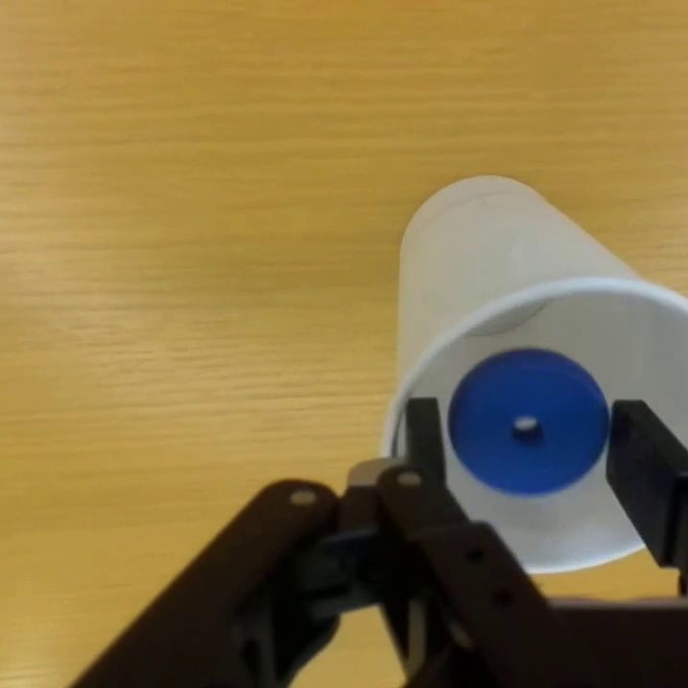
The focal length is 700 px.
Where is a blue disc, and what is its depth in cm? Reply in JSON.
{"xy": [513, 387], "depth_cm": 16.7}
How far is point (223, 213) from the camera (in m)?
0.24
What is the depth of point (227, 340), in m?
0.27
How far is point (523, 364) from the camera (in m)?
0.17
